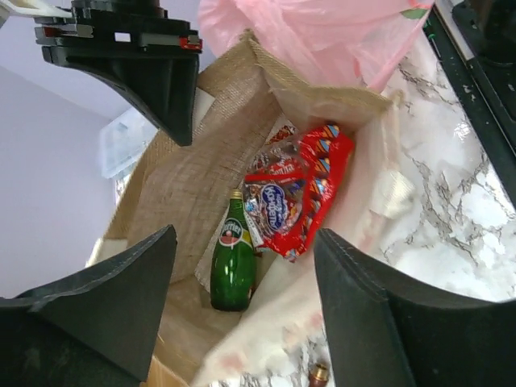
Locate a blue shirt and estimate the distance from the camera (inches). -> Not in this picture
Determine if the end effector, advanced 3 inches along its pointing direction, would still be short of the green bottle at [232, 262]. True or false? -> True
